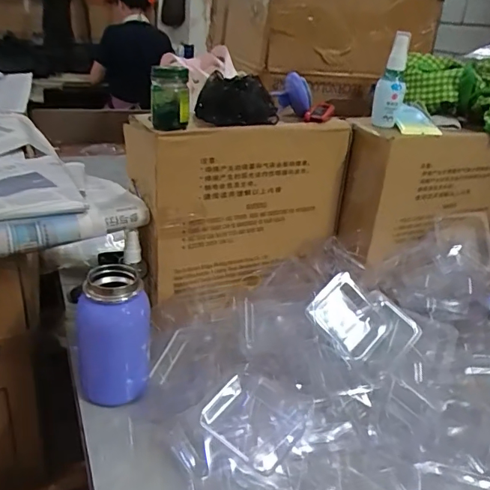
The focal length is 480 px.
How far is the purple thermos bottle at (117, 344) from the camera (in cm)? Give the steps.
Edges: (112, 264), (112, 406)
True span ≈ 15.3 cm
Apparent span = 406 − 264 = 142 px
Depth = focal length × true span ÷ apparent span = 480 × 15.3 ÷ 142 = 51.7 cm
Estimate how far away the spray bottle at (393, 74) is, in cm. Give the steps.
Edges: (402, 31), (382, 127)
True span ≈ 13.3 cm
Apparent span = √((402 − 382)² + (127 − 31)²) = 98 px
Depth = focal length × true span ÷ apparent span = 480 × 13.3 ÷ 98 = 65.1 cm
